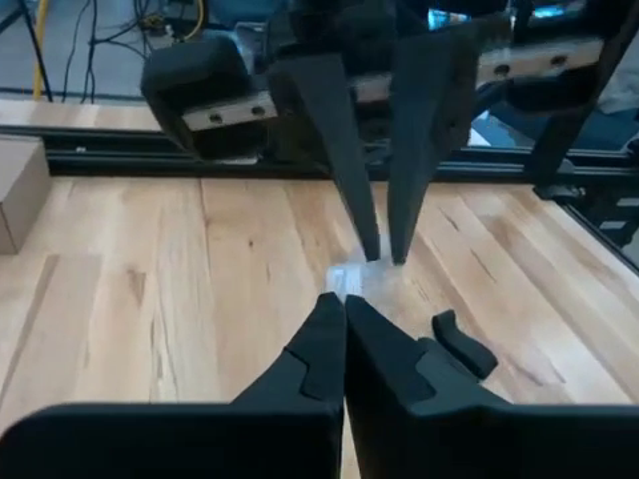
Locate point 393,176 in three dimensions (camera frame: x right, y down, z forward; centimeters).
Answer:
(2.4, -2.1, 14.4)

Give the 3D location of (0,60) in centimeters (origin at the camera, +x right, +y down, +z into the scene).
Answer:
(-188.3, -105.7, 245.9)

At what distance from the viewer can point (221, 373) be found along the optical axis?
29.3 cm

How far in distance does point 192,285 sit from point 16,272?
0.14 meters

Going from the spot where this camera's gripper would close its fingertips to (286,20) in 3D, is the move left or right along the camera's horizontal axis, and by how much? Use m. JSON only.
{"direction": "left", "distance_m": 0.019}

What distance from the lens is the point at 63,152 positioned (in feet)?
1.42

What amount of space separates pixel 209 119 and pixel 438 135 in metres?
0.10

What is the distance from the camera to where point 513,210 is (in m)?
0.54

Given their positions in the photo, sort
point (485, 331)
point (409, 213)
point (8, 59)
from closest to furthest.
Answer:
1. point (409, 213)
2. point (485, 331)
3. point (8, 59)

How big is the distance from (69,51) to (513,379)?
9.436 feet

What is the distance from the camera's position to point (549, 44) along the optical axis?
163 mm

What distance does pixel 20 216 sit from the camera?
0.35 metres

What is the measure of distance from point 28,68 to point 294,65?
299.0cm

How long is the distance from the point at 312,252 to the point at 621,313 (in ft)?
1.00

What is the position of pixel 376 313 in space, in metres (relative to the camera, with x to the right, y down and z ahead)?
(0.012, 0.016, 0.094)

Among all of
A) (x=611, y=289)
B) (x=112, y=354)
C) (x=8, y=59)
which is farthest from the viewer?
(x=8, y=59)

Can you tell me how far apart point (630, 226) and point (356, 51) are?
0.71 m

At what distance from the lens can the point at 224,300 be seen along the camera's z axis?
1.129 ft

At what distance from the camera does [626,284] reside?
46.2cm

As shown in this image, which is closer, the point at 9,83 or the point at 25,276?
the point at 25,276

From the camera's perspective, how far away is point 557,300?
0.42m

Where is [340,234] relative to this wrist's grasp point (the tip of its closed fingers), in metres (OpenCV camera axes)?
(0.014, -0.025, 0.330)

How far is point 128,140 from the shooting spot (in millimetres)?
477

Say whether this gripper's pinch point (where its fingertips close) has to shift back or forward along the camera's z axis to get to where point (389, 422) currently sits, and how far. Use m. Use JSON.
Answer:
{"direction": "back", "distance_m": 0.044}

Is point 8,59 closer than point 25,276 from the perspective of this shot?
No

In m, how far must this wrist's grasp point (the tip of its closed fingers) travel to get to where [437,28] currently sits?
0.12

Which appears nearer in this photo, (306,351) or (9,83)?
(306,351)
